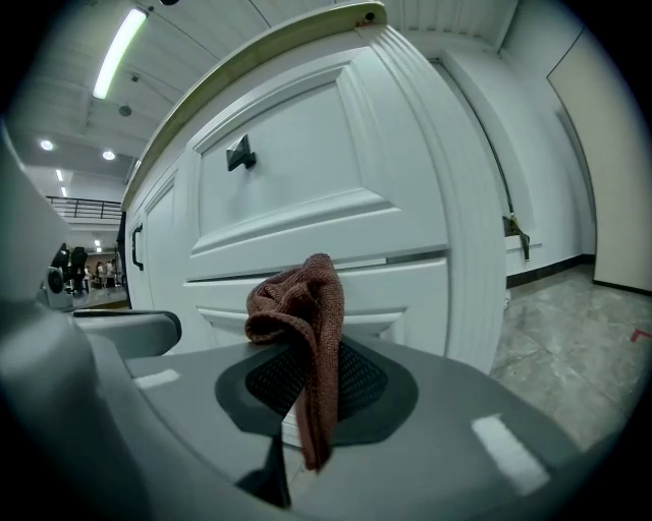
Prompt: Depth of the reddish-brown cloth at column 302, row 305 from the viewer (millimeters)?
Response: About 91 millimeters.

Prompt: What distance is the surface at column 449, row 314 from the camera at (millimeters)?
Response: About 86 millimeters.

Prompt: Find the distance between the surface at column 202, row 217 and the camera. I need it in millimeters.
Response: About 157 millimeters.

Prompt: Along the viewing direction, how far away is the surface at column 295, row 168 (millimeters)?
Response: About 118 millimeters.

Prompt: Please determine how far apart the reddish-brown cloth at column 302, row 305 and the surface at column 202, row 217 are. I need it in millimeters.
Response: About 170 millimeters.

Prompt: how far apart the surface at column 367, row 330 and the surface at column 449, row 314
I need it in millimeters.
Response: About 60 millimeters.

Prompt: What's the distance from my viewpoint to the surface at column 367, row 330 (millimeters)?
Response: About 103 millimeters.

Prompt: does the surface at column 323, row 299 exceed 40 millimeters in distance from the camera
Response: Yes.

